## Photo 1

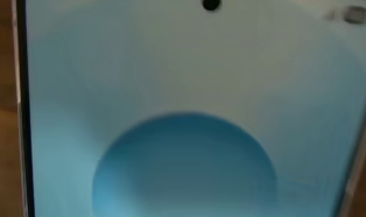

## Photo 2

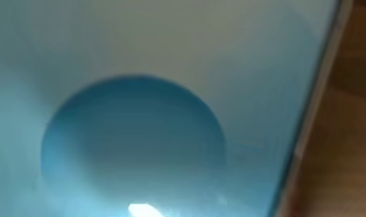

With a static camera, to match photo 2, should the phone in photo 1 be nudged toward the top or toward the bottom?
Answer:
Toward the top
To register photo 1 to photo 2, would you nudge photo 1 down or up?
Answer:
Up
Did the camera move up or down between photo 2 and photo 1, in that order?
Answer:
Up
